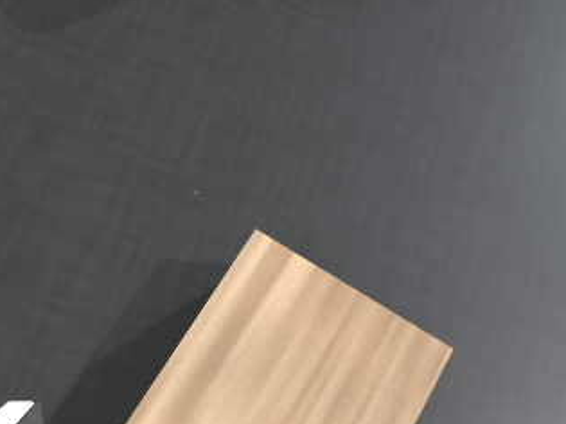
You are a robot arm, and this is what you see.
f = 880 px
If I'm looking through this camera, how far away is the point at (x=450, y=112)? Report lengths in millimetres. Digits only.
281
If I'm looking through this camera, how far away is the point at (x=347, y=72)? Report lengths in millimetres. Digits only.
281
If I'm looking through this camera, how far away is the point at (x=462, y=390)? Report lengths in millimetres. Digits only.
248
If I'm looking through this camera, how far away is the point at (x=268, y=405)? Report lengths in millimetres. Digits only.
208
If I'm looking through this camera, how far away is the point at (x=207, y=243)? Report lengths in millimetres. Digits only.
254
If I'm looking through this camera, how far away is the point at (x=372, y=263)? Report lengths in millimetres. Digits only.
258
